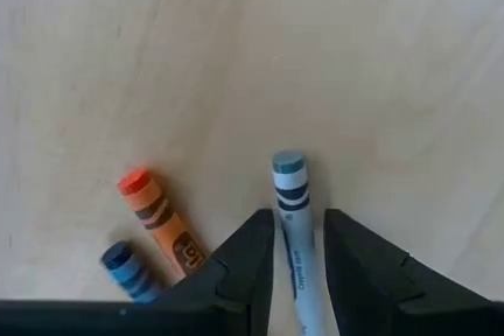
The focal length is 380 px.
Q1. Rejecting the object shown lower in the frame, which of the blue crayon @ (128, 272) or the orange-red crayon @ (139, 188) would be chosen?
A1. the orange-red crayon

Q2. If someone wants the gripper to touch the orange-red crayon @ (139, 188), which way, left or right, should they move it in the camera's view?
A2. left

